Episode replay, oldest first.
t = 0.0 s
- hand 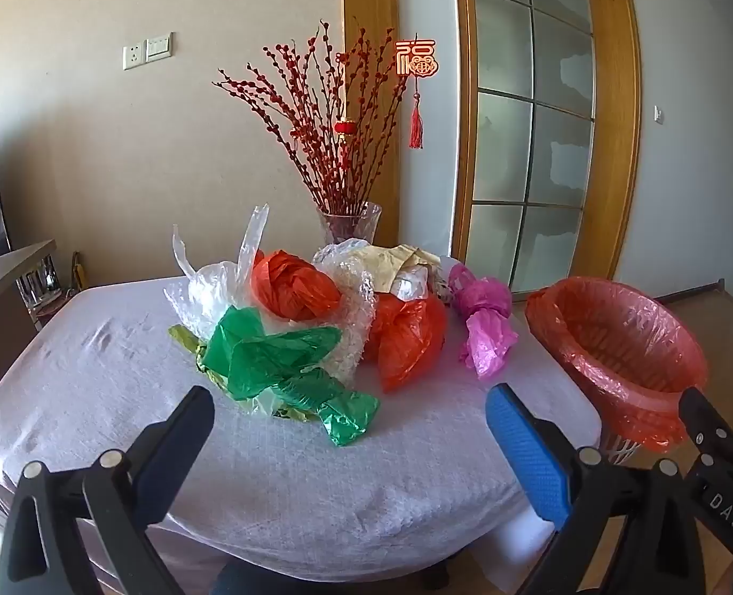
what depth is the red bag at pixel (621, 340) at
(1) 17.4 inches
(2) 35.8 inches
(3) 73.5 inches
1
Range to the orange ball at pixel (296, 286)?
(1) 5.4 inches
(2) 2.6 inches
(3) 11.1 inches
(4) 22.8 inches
3
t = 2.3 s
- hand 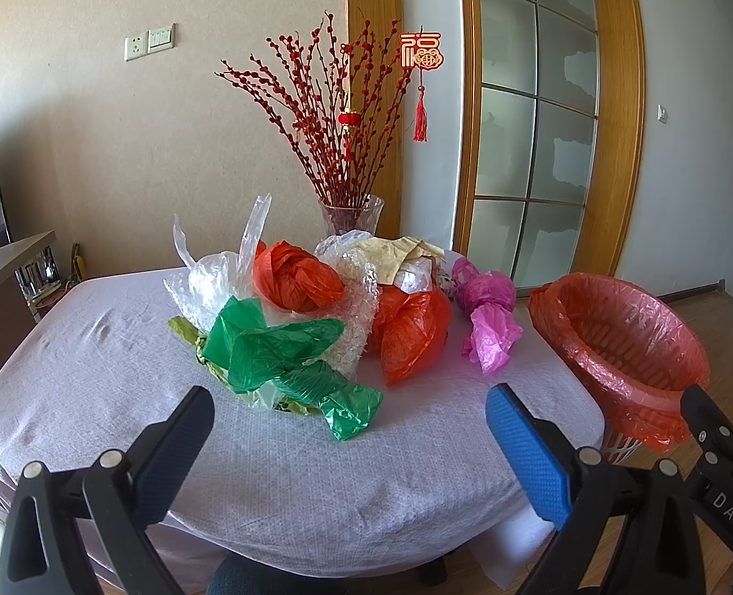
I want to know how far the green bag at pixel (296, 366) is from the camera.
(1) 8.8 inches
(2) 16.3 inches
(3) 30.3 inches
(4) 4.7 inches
1
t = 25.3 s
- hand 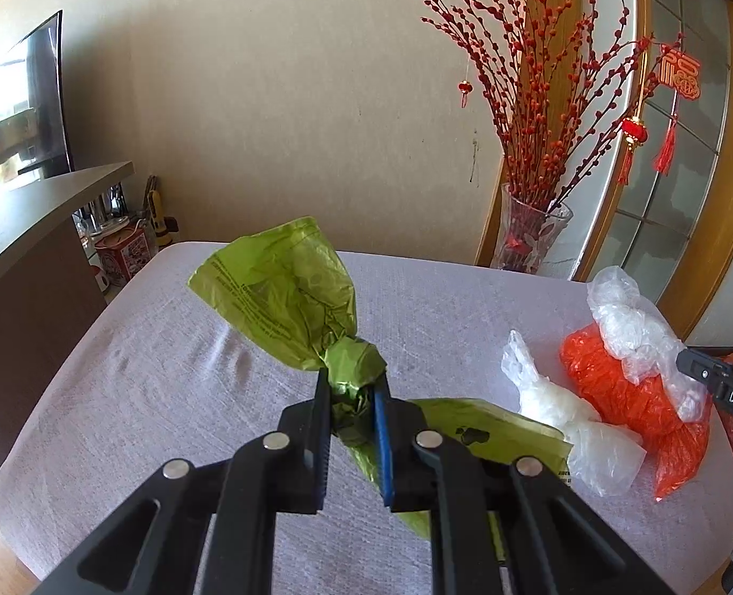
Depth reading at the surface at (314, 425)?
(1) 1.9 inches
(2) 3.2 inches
2
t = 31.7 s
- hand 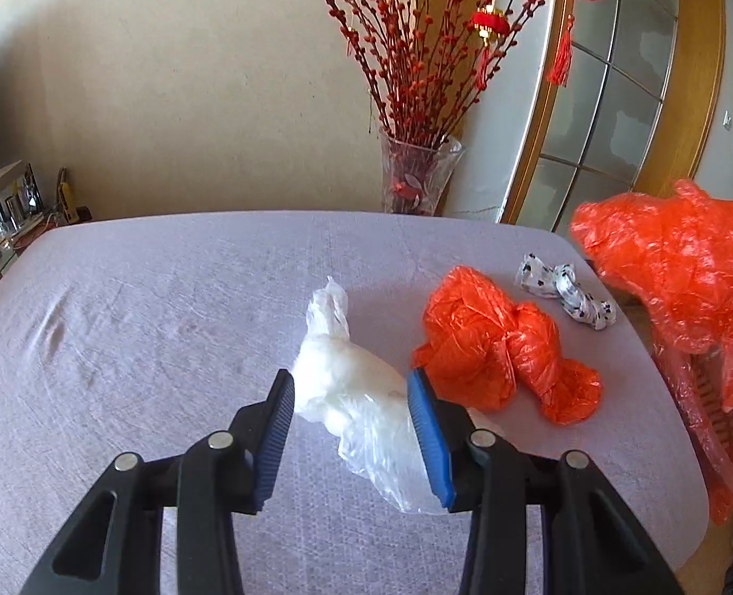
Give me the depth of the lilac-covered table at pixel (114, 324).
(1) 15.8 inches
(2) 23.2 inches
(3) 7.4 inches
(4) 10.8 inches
3
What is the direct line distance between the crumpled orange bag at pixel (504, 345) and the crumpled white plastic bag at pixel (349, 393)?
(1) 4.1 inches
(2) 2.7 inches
1
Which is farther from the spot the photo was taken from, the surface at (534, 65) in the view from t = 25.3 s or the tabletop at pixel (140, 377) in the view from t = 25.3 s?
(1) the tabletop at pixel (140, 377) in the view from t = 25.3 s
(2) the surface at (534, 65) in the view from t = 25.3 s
2
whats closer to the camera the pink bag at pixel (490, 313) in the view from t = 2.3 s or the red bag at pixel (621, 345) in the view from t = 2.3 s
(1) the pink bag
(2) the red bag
1
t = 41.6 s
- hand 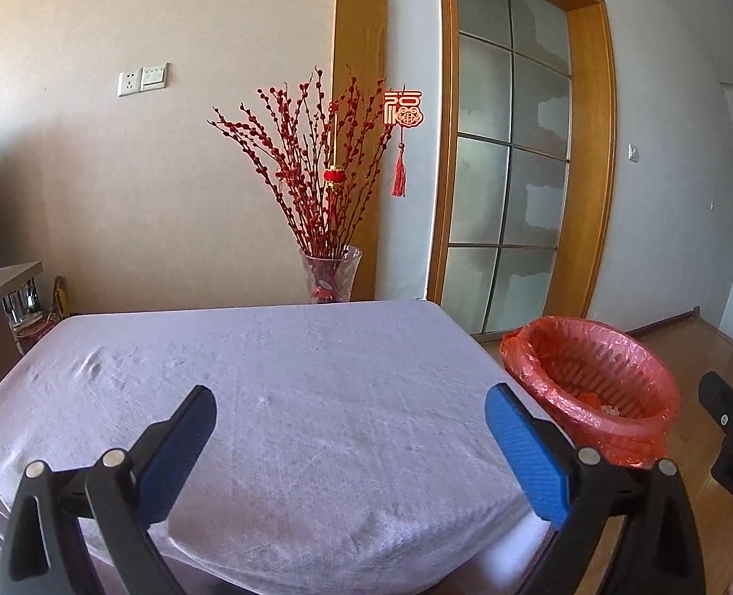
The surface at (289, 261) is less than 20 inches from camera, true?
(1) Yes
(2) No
2
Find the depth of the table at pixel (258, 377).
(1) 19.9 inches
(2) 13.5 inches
2
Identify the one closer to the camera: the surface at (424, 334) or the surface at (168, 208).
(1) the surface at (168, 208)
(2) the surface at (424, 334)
2
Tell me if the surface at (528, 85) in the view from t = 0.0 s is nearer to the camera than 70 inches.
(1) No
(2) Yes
2
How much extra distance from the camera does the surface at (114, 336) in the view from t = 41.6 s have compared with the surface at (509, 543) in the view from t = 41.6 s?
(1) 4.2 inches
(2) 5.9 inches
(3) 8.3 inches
2
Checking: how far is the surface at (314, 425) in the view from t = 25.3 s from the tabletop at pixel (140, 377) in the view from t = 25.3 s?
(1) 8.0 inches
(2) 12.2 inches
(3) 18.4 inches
1
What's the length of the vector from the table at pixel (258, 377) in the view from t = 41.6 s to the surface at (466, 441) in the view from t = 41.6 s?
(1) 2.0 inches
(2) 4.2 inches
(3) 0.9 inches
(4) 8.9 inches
4
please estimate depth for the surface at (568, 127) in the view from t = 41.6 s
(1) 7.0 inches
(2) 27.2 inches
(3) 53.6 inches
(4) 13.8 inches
3
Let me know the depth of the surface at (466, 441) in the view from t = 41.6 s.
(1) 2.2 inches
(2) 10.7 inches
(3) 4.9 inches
2
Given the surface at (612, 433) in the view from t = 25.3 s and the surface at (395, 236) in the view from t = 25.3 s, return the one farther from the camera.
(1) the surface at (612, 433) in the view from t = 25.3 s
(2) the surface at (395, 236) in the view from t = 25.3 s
2
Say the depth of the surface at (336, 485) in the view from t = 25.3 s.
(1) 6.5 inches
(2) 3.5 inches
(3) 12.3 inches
1
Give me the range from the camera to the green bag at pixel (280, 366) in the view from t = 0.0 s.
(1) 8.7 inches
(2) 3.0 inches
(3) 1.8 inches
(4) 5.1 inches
1
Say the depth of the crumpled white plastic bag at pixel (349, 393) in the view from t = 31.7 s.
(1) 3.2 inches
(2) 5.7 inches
2
